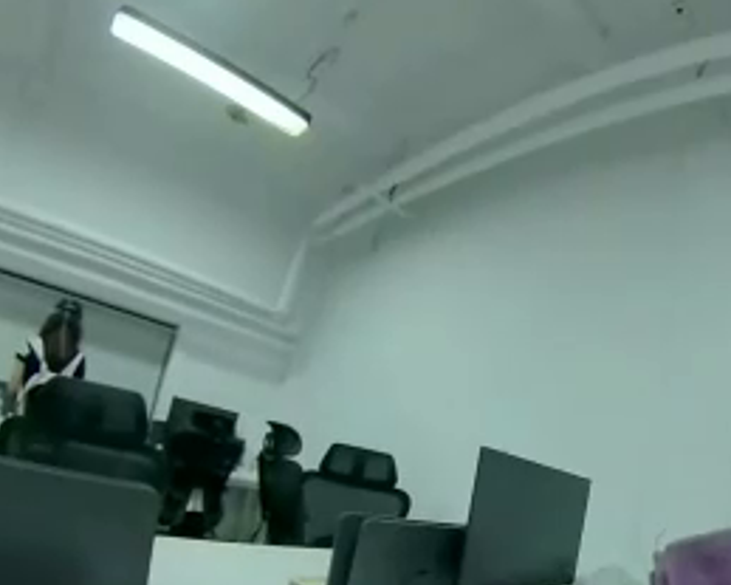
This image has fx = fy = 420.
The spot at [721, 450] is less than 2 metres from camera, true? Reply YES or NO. YES
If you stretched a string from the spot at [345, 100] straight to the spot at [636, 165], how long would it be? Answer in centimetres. roughly 190.2 centimetres
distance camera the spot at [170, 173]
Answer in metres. roughly 3.321 metres
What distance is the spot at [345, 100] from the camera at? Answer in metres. roughly 3.020 metres
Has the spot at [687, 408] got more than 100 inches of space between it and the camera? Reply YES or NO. NO
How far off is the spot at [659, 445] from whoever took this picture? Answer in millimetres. roughly 1226 millimetres
